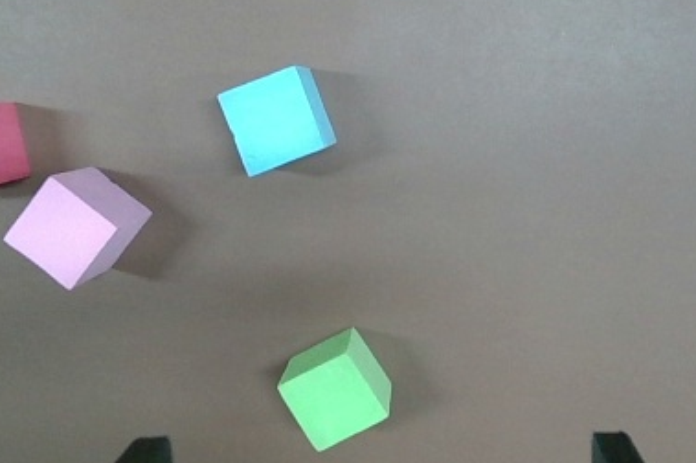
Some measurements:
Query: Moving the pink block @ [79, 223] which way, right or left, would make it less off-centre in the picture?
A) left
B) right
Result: B)
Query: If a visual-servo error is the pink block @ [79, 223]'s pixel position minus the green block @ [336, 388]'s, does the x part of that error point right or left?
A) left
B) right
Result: A)
